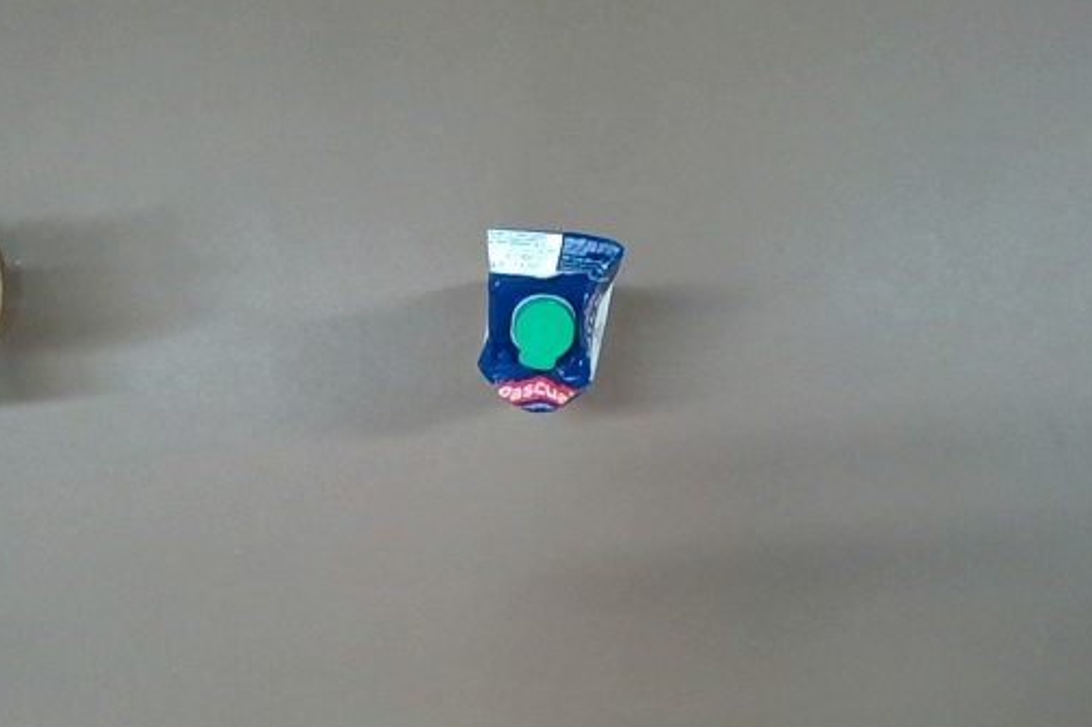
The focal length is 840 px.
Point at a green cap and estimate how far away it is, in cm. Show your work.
Location: (543, 320)
Edge pixels: (542, 296), (542, 367)
Apparent size = 367 - 296 = 71 px
Physical size ≈ 3.6 cm
Depth = focal length × physical size / apparent size = 840 × 3.6 / 71 = 42.6 cm
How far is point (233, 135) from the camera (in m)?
0.585
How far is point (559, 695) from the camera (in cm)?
64.6
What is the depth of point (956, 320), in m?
0.610
